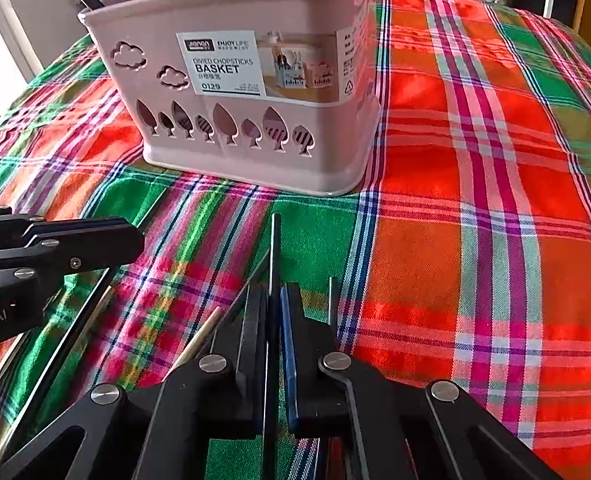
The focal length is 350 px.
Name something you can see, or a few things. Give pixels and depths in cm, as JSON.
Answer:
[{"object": "dark chopstick", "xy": [275, 247], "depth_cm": 14.9}]

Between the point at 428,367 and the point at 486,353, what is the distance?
0.084 ft

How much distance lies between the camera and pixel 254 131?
0.540 ft

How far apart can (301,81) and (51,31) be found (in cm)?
140.7

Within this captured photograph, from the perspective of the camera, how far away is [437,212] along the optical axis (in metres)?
0.16

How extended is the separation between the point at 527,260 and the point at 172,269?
17.2cm

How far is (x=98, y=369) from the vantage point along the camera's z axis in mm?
134

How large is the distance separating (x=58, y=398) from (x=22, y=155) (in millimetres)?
239

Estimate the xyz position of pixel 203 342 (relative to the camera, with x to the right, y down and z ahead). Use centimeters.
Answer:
(-3.8, 4.4, 13.8)

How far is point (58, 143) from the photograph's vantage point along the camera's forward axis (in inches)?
9.31

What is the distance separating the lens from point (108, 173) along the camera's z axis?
0.20m

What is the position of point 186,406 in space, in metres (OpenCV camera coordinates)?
(-0.022, 0.036, 0.065)

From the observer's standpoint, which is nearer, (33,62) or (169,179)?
(169,179)

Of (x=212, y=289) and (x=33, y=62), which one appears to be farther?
(x=33, y=62)

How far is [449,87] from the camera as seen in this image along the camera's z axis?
8.66 inches

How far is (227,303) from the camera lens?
0.493ft

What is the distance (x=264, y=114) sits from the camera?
0.15 m

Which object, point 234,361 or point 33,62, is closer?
point 234,361
